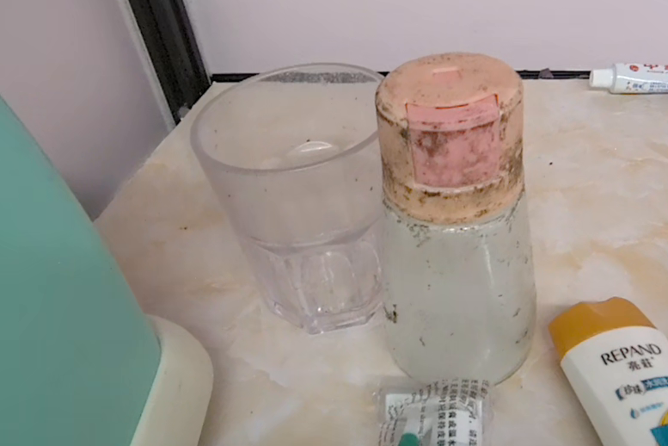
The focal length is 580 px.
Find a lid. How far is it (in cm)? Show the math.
Location: (452, 100)
Edges: (449, 53), (449, 224)
Apparent size = 224 − 53 = 171 px
Actual size ≈ 5.2 cm
Distance = focal length × actual size / apparent size = 580 × 5.2 / 171 = 17.6 cm
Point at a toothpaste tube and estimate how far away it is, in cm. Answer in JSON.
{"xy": [630, 78], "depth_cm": 39.6}
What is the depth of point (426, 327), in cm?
21.4
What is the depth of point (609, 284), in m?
0.272
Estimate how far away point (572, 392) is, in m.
0.233
